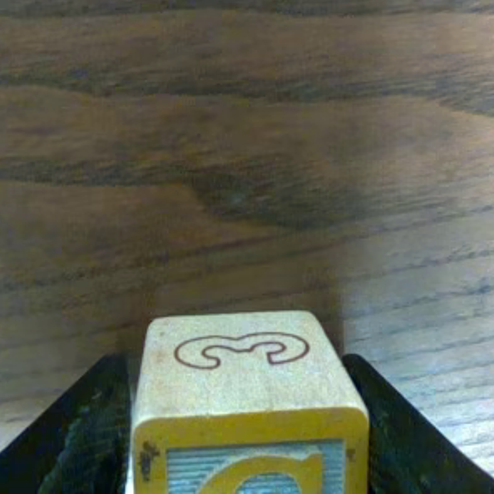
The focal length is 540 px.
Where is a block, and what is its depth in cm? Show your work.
Position in the image: (249, 411)
Endpoints: (136, 403), (362, 403)
Size in the image = 362 − 136 = 226 px
Actual size ≈ 3.0 cm
Distance from the camera = focal length × actual size ÷ size in the image = 540 × 3.0 ÷ 226 = 7.2 cm
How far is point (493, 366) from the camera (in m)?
0.10
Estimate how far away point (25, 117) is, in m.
0.09
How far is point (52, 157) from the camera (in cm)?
8.8
